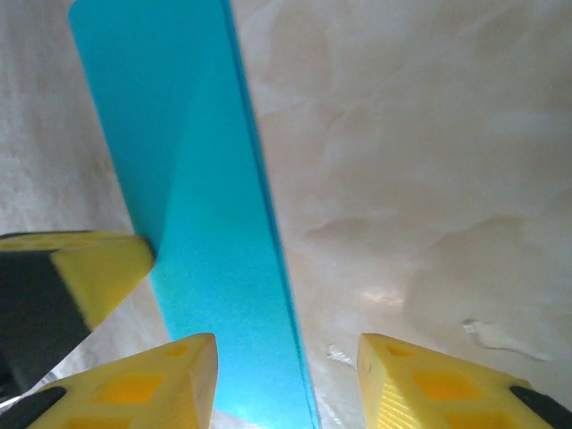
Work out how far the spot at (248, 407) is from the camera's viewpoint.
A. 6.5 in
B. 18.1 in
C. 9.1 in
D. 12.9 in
A. 6.5 in
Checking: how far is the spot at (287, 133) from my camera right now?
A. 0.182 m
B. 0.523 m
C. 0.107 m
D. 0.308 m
C. 0.107 m
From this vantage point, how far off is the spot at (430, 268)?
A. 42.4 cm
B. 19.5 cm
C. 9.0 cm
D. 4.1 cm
C. 9.0 cm
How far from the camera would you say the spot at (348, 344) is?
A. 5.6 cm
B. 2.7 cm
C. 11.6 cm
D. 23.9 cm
C. 11.6 cm
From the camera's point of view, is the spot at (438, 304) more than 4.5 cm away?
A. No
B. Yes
B. Yes
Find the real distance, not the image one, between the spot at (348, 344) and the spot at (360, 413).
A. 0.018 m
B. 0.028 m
B. 0.028 m
